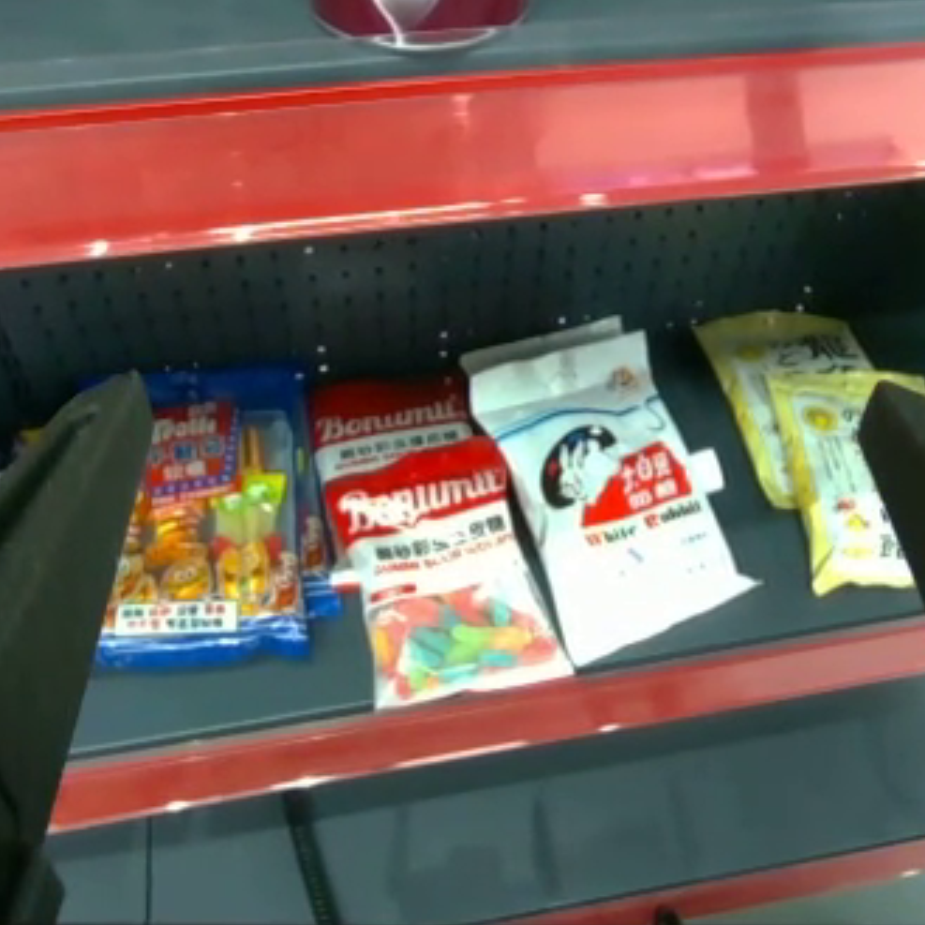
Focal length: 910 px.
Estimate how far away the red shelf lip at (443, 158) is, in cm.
24.7
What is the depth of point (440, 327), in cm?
72.8
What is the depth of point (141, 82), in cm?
24.3
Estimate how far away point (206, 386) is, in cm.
68.6
